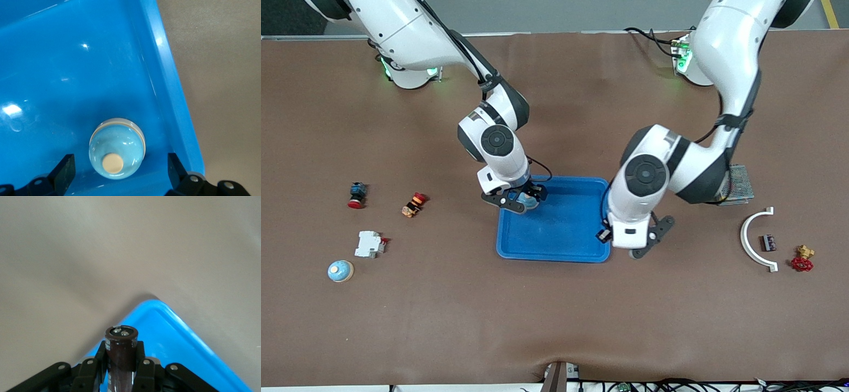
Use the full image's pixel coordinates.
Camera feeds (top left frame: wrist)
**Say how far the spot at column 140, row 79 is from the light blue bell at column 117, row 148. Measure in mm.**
78mm

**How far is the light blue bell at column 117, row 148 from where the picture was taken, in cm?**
15.3cm

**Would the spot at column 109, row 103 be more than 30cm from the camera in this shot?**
no

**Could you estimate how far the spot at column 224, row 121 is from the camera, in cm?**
18.4cm

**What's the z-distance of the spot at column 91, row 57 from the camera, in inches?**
6.9in

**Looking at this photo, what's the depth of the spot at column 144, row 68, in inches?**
6.9in

